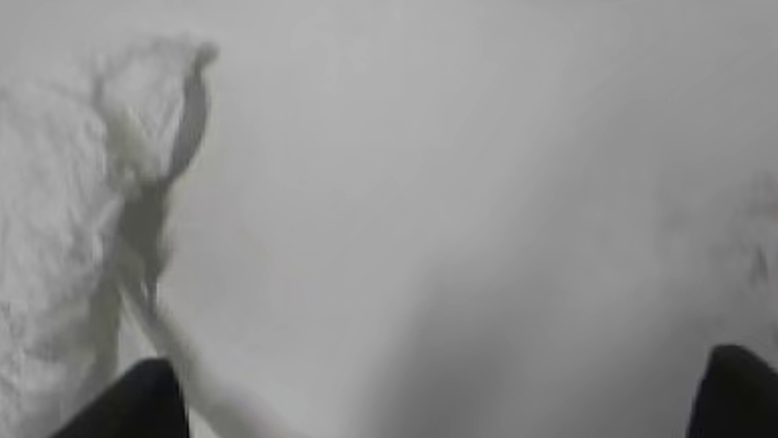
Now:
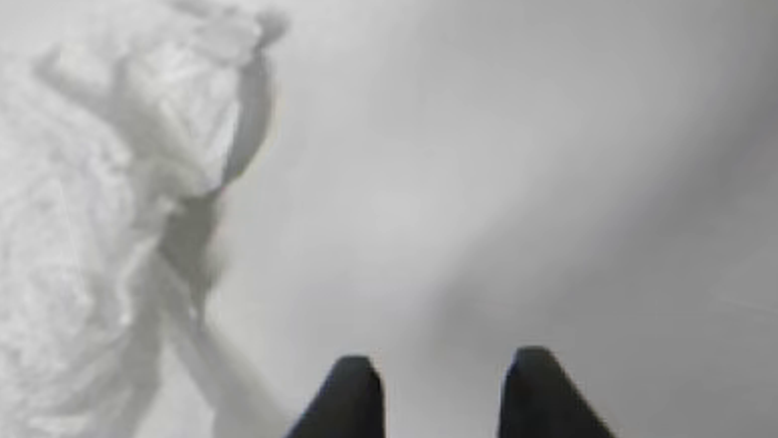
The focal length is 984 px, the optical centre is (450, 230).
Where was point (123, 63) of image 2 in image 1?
[101, 79]
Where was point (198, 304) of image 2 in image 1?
[150, 284]
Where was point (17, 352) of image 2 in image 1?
[5, 307]
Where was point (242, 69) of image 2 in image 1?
[186, 77]
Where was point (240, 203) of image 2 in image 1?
[185, 198]
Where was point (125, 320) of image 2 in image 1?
[96, 262]
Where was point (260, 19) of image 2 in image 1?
[200, 45]
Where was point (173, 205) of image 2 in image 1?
[134, 185]
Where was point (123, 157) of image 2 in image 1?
[99, 135]
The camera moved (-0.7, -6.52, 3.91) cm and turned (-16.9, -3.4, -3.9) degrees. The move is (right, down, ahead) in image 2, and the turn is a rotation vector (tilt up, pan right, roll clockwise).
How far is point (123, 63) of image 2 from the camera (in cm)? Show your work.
Match in image 1: (101, 79)
Lens distortion: small
Without the rotation = (101, 79) rotated by (16.9, 3.4, 3.9) degrees = (157, -260)
Parallax in y = -260 - 63 = -323 px
Pixels from centre = -260 - 230 = -490 px
Depth = (focal length · move down - pixels from centre · move ahead) / parallax = (984 · (-6.52) - (-490) · 3.91) / (-323) = (-6415.68 - (-1915.9)) / (-323) = -4499.78 / (-323) = 13.9 cm
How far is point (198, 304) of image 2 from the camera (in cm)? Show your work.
Match in image 1: (150, 284)
Lens distortion: small
Without the rotation = (150, 284) rotated by (16.9, 3.4, 3.9) degrees = (212, -28)
Parallax in y = -28 - 304 = -332 px
Pixels from centre = -28 - 230 = -258 px
Depth = (focal length · move down - pixels from centre · move ahead) / parallax = (984 · (-6.52) - (-258) · 3.91) / (-332) = (-6415.68 - (-1008.78)) / (-332) = -5406.9 / (-332) = 16.3 cm
